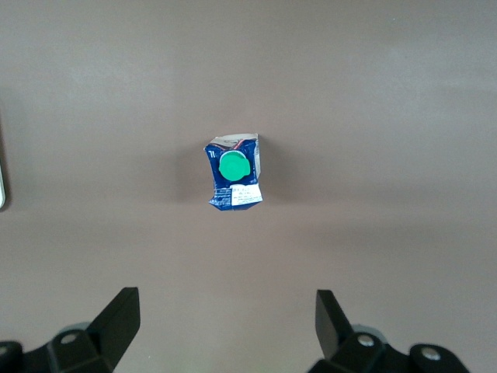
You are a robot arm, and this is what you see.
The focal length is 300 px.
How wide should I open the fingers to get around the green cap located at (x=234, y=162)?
1.3 inches
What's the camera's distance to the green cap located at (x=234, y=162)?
13.0 inches
